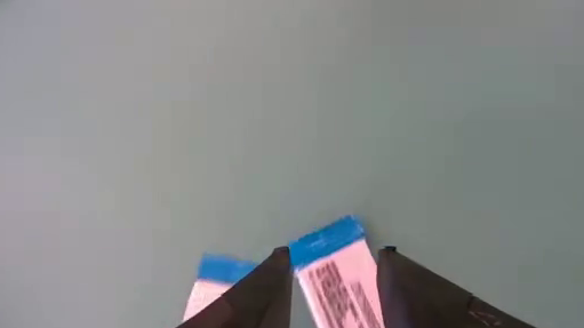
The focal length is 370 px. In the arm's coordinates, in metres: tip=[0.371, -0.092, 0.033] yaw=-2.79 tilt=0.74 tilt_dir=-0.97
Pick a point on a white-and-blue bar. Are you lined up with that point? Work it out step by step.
White-and-blue bar: pixel (345, 305)
Going straight down, the gripper lands at: (347, 280)
Gap right in the image ≈ -0.001 m
Gap up in the image ≈ -0.009 m
Image right, in the arm's axes = (cos(yaw), sin(yaw)) = (cos(-2.79), sin(-2.79)) = (-0.939, -0.344)
Image up, in the arm's axes = (-sin(yaw), cos(yaw)) = (0.344, -0.939)
Move = gap right × image right + gap up × image up = -0.001 × (-0.939, -0.344) + (-0.009) × (0.344, -0.939) = (-0.002, 0.009) m
Target = tip + move = (0.371, -0.092) + (-0.002, 0.009) = (0.369, -0.083) m
Length of the move = √((-0.002)² + 0.009²) = 0.009 m
Lined up (within 0.02 m)? 0.009 < 0.02, so yes
